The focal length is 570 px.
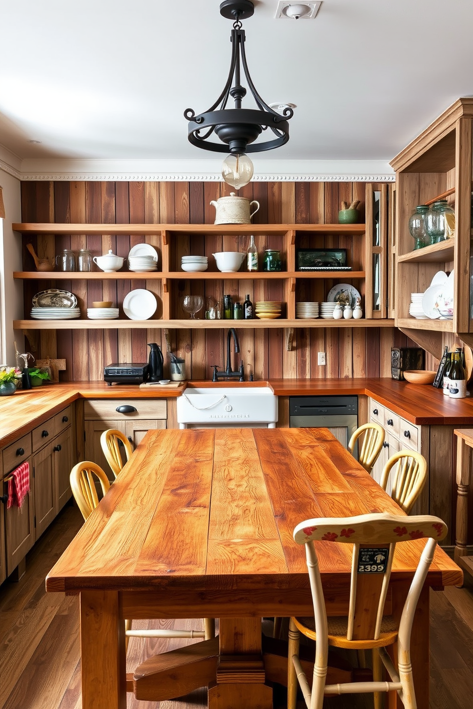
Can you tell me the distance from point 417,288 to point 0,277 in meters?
3.02

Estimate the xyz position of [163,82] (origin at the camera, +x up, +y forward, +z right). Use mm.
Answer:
(1386, 2924, -372)

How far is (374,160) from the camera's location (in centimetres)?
452

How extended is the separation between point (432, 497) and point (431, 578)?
1.72 m

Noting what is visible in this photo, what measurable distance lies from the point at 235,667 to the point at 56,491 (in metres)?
2.20

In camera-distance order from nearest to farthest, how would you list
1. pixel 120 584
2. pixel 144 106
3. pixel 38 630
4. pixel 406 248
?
1. pixel 120 584
2. pixel 38 630
3. pixel 144 106
4. pixel 406 248

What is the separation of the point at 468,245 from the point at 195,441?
1795 millimetres

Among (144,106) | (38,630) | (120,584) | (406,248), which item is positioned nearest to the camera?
(120,584)

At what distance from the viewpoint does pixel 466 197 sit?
3.08 meters

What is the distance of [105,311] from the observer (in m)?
4.38

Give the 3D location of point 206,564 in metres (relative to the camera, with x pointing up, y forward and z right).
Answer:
(-0.54, 1.46, -0.08)

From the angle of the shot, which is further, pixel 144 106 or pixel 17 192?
pixel 17 192

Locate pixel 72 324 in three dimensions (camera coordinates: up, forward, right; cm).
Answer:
(22, 431, -123)

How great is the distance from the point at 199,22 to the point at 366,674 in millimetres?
2492

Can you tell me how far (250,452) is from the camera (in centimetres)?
264

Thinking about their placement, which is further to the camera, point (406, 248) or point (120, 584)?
point (406, 248)

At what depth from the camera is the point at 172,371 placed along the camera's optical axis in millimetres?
4516

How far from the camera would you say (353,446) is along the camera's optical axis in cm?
279

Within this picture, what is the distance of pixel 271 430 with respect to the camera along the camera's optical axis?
316 centimetres

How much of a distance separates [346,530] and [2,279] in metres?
3.54

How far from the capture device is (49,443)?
137 inches

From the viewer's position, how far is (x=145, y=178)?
14.8ft

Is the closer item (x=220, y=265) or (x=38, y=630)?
(x=38, y=630)
